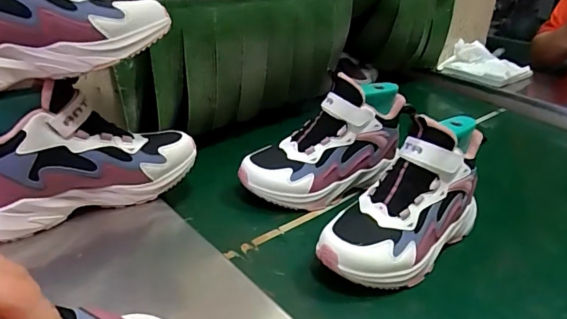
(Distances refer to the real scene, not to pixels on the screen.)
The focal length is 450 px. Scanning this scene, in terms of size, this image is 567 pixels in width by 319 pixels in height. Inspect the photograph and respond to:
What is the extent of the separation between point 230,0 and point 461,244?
2.694 ft

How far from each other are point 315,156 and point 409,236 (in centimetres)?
17.3

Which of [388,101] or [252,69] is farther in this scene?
[252,69]

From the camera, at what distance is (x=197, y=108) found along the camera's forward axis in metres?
0.65

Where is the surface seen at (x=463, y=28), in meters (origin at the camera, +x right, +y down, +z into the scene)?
(0.447, -0.325, 1.107)

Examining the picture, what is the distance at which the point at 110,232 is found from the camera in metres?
0.52

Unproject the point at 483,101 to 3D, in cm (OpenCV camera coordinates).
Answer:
(45.2, -13.0, 100.5)

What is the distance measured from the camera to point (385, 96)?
0.62 meters

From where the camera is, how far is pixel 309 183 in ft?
1.89

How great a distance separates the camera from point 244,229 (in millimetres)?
539

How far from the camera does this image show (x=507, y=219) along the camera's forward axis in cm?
104.0

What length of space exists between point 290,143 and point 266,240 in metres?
0.14

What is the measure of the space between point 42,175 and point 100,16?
0.557 ft

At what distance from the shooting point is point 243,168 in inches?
22.82

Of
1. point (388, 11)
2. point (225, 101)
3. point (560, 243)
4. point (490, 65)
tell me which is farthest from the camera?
point (490, 65)

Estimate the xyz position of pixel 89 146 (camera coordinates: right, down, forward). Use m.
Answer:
(-0.205, -0.014, 0.471)

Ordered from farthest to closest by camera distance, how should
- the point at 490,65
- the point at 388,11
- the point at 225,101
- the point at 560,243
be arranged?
1. the point at 490,65
2. the point at 560,243
3. the point at 388,11
4. the point at 225,101

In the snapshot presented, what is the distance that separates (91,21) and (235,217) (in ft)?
0.91

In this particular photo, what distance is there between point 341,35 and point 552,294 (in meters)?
0.52

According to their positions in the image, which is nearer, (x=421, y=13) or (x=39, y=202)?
(x=39, y=202)

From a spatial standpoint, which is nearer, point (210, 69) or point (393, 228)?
point (393, 228)

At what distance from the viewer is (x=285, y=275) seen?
476mm

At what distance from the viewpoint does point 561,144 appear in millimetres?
936
